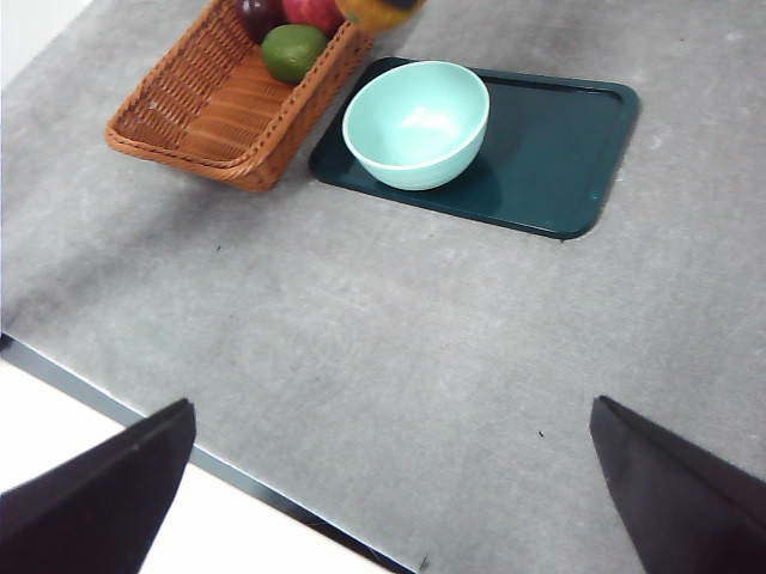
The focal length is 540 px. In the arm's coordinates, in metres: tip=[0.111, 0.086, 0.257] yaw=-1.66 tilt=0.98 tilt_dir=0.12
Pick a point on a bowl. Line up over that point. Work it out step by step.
Bowl: at (417, 123)
Spot straight below the gripper: (512, 554)
Offset right in the image ~ -0.041 m
Offset up in the image ~ 0.351 m
Image right, in the arm's axes = (cos(yaw), sin(yaw)) = (cos(-1.66), sin(-1.66)) = (-0.089, -0.996)
Image up, in the arm's axes = (-sin(yaw), cos(yaw)) = (0.996, -0.089)
Move = offset right * image right + offset up * image up = -0.041 * (-0.089, -0.996) + 0.351 * (0.996, -0.089) = (0.353, 0.010) m
New position = tip + move = (0.111, 0.086) + (0.353, 0.010) = (0.464, 0.096) m
Distance to move = sqrt(0.353**2 + 0.010**2) = 0.353 m
Lined up already (within 0.02 m)? 0.353 >= 0.02, so no
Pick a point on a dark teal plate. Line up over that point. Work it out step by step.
Dark teal plate: at (551, 154)
Spot straight below the gripper: (512, 554)
Offset right in the image ~ 0.069 m
Offset up in the image ~ 0.298 m
Image right, in the arm's axes = (cos(yaw), sin(yaw)) = (cos(-1.66), sin(-1.66)) = (-0.089, -0.996)
Image up, in the arm's axes = (-sin(yaw), cos(yaw)) = (0.996, -0.089)
Move = offset right * image right + offset up * image up = 0.069 * (-0.089, -0.996) + 0.298 * (0.996, -0.089) = (0.291, -0.095) m
New position = tip + move = (0.111, 0.086) + (0.291, -0.095) = (0.402, -0.009) m
Distance to move = sqrt(0.291**2 + (-0.095)**2) = 0.306 m
Lined up already (within 0.02 m)? 0.306 >= 0.02, so no
